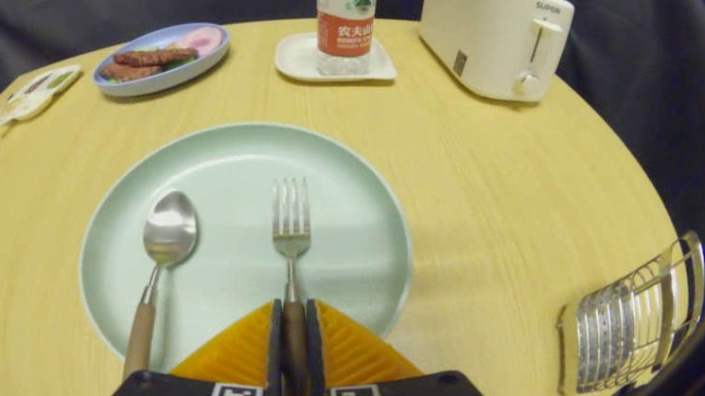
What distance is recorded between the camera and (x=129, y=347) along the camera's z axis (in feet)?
0.344

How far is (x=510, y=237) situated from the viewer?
0.702ft

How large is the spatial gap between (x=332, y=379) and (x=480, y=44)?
349mm

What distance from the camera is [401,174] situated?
245mm

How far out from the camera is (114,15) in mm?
396

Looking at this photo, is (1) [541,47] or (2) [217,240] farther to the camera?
(1) [541,47]

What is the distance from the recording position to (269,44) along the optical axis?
0.384 metres

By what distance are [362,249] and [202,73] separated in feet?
1.079

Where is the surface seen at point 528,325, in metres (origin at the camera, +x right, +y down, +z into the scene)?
(0.127, 0.102, 0.166)

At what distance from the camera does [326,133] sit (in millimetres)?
270

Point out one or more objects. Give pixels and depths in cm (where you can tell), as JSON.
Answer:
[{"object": "spoon", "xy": [165, 244], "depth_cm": 17.1}, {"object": "small packet", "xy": [35, 92]}, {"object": "fork", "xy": [290, 221], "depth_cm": 19.9}, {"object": "wire cutlery holder", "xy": [633, 318]}, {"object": "pale green plate", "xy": [349, 188], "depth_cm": 21.3}, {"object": "small white tray", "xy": [292, 59], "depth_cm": 34.8}]

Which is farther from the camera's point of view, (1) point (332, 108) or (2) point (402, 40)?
(2) point (402, 40)

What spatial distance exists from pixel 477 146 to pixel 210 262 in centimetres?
25.8

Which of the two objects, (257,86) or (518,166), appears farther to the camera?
(257,86)

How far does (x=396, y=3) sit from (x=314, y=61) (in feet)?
1.265

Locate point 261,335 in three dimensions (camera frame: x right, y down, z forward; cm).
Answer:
(-3.4, 6.5, 10.7)

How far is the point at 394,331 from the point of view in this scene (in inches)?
6.43

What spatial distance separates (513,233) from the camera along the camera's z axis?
216mm
